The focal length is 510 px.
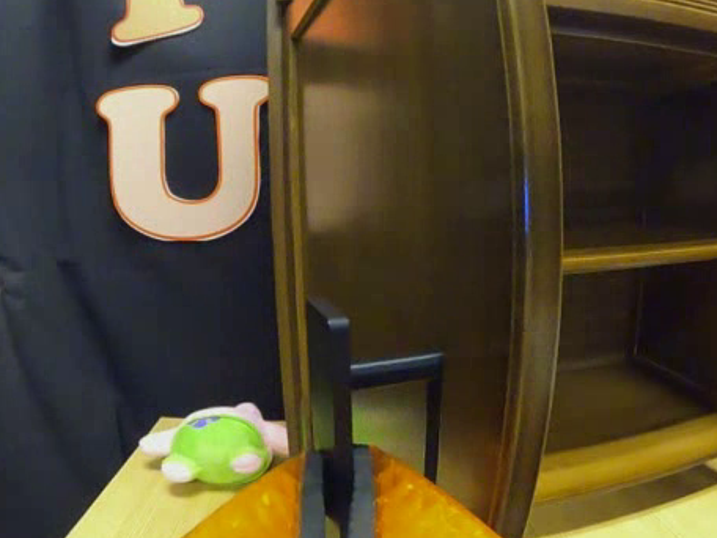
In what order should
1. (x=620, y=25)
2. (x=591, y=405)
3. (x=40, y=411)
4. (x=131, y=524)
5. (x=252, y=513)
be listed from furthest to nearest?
(x=40, y=411), (x=591, y=405), (x=131, y=524), (x=620, y=25), (x=252, y=513)

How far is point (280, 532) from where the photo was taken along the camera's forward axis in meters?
0.094

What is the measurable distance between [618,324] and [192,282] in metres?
0.781

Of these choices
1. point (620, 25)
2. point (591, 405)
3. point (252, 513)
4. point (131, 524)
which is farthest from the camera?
point (591, 405)

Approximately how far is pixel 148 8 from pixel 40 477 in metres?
1.094

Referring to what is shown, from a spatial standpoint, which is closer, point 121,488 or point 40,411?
point 121,488

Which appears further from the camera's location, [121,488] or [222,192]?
[222,192]

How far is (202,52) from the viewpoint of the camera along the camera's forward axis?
844 millimetres

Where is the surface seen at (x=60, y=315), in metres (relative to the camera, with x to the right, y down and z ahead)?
(-0.587, 0.118, 0.872)

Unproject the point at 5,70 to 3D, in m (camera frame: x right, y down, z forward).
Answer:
(-0.713, -0.440, 0.756)

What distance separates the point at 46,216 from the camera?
2.788 ft

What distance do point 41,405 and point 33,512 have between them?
26.0cm

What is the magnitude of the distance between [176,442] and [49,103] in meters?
0.788

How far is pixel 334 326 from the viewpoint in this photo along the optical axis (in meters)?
0.120

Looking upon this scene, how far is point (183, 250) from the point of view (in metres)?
0.912

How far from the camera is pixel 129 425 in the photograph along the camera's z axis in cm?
98.1

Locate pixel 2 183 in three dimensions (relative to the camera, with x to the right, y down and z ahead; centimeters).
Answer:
(-67.5, -16.9, 77.0)

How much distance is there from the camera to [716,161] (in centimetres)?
55.4

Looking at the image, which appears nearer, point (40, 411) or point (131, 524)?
point (131, 524)

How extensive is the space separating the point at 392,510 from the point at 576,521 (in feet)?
1.802

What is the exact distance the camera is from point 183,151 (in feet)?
2.847

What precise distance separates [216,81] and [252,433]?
2.283ft

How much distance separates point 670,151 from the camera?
0.660 metres
